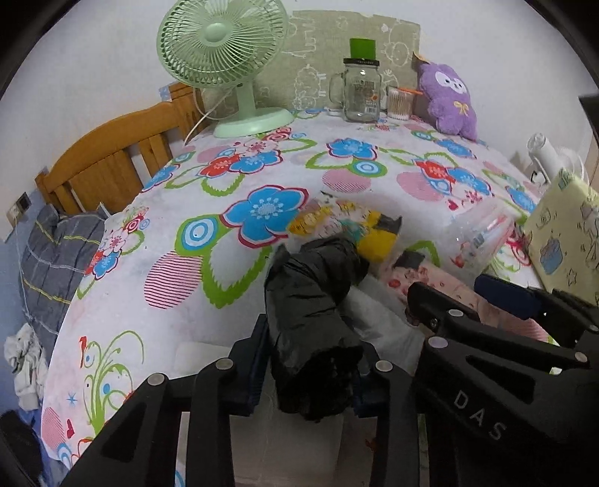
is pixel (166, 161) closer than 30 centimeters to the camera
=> No.
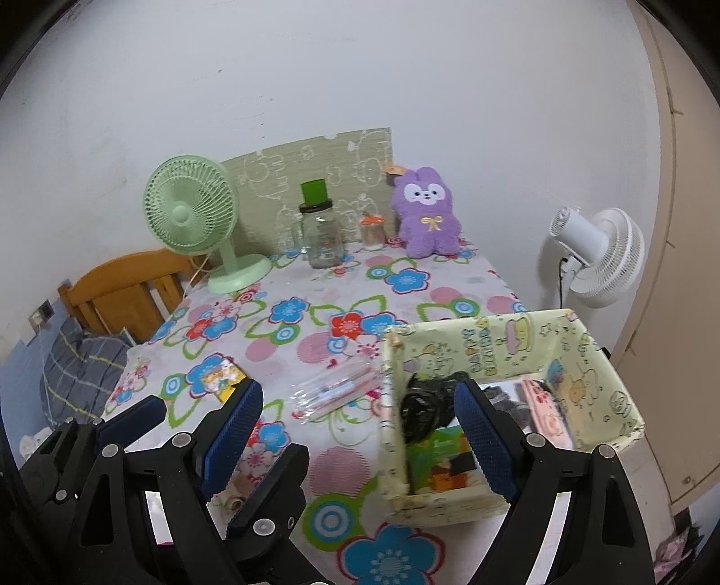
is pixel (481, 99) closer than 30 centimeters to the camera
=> No.
